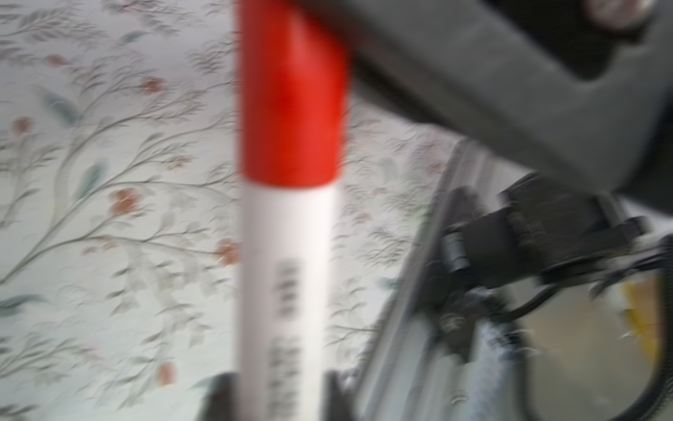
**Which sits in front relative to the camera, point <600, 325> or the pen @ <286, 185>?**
the pen @ <286, 185>

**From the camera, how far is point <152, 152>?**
10.2 inches

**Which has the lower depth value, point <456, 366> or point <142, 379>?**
point <142, 379>

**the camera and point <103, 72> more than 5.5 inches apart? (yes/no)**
yes

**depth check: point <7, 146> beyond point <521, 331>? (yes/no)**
no

